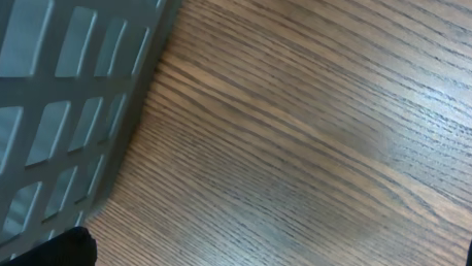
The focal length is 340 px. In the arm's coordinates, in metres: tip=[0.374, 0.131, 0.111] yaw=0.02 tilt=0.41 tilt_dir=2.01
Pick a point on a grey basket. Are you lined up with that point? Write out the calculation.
Grey basket: at (59, 8)
Spot straight below the gripper: (304, 166)
Gap right in the image: about -0.084 m
Gap up in the image: about 0.075 m
Image right, in the arm's axes = (cos(yaw), sin(yaw)) = (cos(0.02), sin(0.02)) = (1.000, 0.020)
Image up, in the arm's axes = (-sin(yaw), cos(yaw)) = (-0.020, 1.000)
Move = gap right * image right + gap up * image up = -0.084 * (1.000, 0.020) + 0.075 * (-0.020, 1.000) = (-0.086, 0.073) m
Target = tip + move = (0.374, 0.131) + (-0.086, 0.073) = (0.288, 0.204) m
Distance to move = sqrt((-0.086)^2 + 0.073^2) = 0.113 m
Lined up (within 0.02 m)? 0.113 >= 0.02, so no
